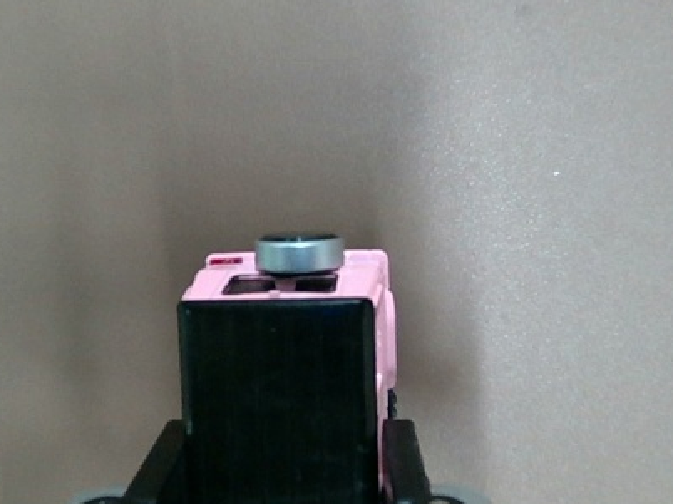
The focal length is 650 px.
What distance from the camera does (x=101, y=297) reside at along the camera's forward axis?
7.57 inches

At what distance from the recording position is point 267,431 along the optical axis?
0.437 feet

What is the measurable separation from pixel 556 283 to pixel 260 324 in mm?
96

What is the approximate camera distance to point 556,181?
18.3 centimetres

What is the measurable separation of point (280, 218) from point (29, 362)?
3.45 inches

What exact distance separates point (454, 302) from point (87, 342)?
10.9cm

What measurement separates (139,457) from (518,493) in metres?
0.112

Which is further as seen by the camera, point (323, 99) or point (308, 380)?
point (323, 99)

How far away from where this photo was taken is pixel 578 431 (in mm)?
189

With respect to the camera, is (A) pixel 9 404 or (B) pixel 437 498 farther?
(A) pixel 9 404

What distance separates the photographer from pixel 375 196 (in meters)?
0.186

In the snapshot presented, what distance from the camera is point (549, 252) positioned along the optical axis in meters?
0.185

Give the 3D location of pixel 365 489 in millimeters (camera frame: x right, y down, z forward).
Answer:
(6, 48, 134)

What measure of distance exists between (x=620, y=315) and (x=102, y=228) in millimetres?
151

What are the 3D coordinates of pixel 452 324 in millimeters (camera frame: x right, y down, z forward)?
(33, 20, 188)

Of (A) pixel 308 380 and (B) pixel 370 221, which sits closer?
(A) pixel 308 380

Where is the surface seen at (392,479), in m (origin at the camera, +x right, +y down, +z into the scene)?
(0.011, 0.046, 0.134)

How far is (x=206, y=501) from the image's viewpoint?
0.136 metres

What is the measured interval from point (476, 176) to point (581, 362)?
0.061 m

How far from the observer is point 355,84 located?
0.599 feet

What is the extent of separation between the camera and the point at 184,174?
0.615 ft
